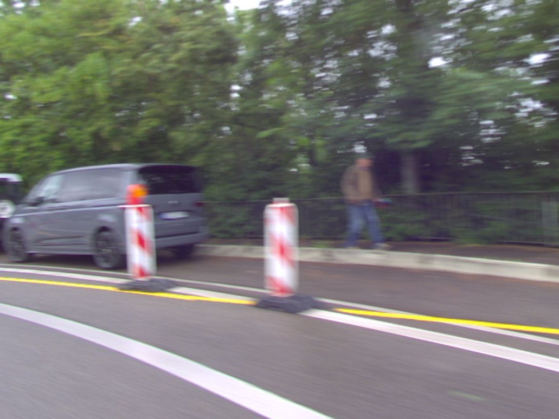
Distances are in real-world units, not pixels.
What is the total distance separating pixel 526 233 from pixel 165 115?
32.0ft

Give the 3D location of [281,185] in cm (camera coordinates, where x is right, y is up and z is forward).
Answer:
(7, 63, 1448)

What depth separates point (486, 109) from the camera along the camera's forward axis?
23.7 ft

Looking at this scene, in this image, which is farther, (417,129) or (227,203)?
(227,203)

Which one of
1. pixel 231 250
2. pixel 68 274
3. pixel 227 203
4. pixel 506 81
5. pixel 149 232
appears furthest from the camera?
pixel 227 203

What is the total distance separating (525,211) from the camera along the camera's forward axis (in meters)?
9.47

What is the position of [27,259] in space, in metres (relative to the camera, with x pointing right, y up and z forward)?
(-5.23, -0.99, 12.07)

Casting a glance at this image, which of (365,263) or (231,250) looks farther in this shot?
(231,250)

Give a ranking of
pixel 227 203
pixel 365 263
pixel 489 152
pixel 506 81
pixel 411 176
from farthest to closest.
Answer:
pixel 227 203
pixel 411 176
pixel 489 152
pixel 365 263
pixel 506 81

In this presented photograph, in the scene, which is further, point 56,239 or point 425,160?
point 425,160

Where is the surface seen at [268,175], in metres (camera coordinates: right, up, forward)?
(-0.27, 0.88, 14.53)

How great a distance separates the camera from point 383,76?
889 cm

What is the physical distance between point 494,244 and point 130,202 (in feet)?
21.2

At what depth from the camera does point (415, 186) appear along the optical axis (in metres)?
11.7

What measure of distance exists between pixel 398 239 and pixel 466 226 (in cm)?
150

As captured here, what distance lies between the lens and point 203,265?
35.4 ft

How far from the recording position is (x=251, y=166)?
15.1m

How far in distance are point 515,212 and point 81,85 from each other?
11.5 m

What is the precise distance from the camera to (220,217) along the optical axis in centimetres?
1478

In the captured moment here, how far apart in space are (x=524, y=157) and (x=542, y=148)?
0.67 meters

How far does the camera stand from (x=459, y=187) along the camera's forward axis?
11004 mm

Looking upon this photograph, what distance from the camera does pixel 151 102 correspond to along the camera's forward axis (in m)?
16.0

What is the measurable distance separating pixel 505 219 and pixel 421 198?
86.7 inches
